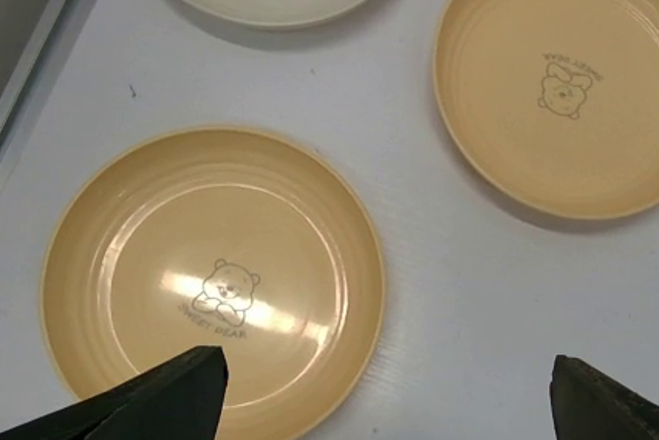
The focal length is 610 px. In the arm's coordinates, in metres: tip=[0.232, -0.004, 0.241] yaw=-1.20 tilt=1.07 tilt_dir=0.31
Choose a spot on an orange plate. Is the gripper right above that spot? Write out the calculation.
Orange plate: pixel (215, 285)
Going straight down, the gripper lands at: (354, 393)
Offset right in the picture ≈ -0.086 m
Offset up in the picture ≈ 0.065 m
Picture right, in the arm's axes = (cos(yaw), sin(yaw)) = (cos(-1.20), sin(-1.20)) = (0.362, -0.932)
Picture up, in the arm's axes = (-sin(yaw), cos(yaw)) = (0.932, 0.362)
Move = offset right · picture right + offset up · picture up = -0.086 · (0.362, -0.932) + 0.065 · (0.932, 0.362) = (0.029, 0.104) m
Target = tip + move = (0.232, -0.004) + (0.029, 0.104) = (0.261, 0.100) m
Distance to move = √(0.029² + 0.104²) = 0.108 m
Lined up (within 0.02 m)? 0.108 ≥ 0.02, so no
